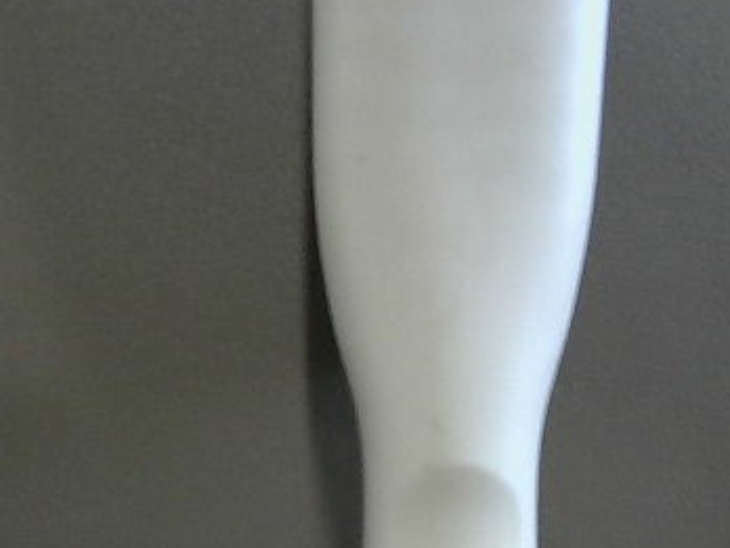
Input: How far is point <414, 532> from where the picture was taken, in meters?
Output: That's 0.157 meters.
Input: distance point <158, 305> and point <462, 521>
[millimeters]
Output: I'd say 73 millimeters.
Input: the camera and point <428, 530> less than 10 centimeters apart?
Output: No.
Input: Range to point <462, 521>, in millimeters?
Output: It's about 156 millimeters away.
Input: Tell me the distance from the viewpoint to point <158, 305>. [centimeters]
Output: Roughly 18.8 centimeters from the viewpoint.
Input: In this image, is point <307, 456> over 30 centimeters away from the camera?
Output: No.
